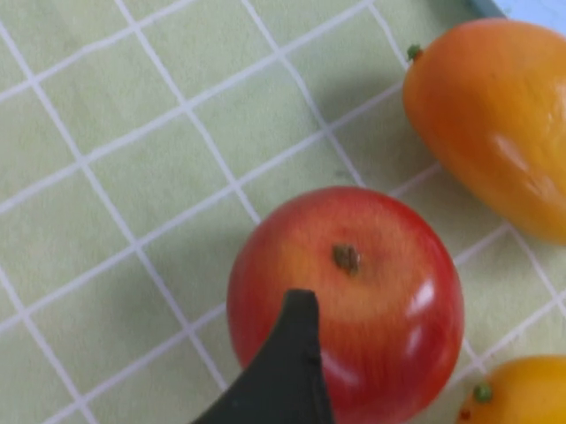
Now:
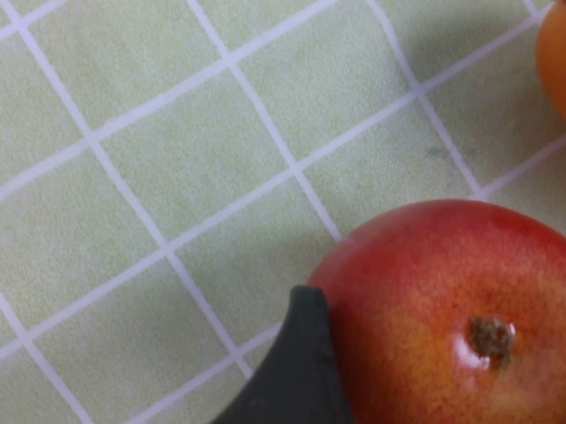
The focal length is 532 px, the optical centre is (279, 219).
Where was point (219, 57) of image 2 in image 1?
[178, 104]
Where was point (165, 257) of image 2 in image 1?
[134, 251]
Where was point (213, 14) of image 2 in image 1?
[174, 75]
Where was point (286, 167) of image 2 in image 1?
[228, 184]
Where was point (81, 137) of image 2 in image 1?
[74, 160]
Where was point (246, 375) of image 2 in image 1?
[196, 346]
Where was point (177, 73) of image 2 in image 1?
[146, 116]
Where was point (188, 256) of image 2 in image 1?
[152, 251]
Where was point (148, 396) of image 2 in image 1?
[118, 360]
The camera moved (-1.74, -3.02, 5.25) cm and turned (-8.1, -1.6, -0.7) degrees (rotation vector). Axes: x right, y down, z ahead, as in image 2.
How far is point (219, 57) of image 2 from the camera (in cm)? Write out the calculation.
In image 1: (178, 104)
Lens distortion: small
With the camera's turn undone = (178, 104) rotated by (8.1, 1.6, 0.7) degrees = (191, 22)
Disparity in y = 22 − 57 = -35 px
Pixels from centre = 22 − 219 = -197 px
Depth = (focal length × move down − pixels from centre × move ahead) ÷ disparity = (532 × (-3.02) − (-197) × 5.25) ÷ (-35) = (-1606.64 − (-1034.25)) ÷ (-35) = -572.39 ÷ (-35) = 16.4 cm
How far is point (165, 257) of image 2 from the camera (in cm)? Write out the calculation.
In image 1: (134, 251)
Lens distortion: small
With the camera's turn undone = (134, 251) rotated by (8.1, 1.6, 0.7) degrees = (150, 174)
Disparity in y = 174 − 257 = -83 px
Pixels from centre = 174 − 219 = -45 px
Depth = (focal length × move down − pixels from centre × move ahead) ÷ disparity = (532 × (-3.02) − (-45) × 5.25) ÷ (-83) = (-1606.64 − (-236.25)) ÷ (-83) = -1370.39 ÷ (-83) = 16.5 cm
